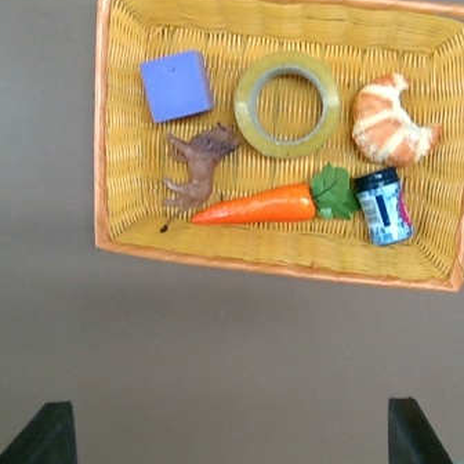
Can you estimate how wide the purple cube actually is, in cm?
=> 6.5 centimetres
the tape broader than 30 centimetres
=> nope
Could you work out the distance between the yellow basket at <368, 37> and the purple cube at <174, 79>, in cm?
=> 21.2 centimetres
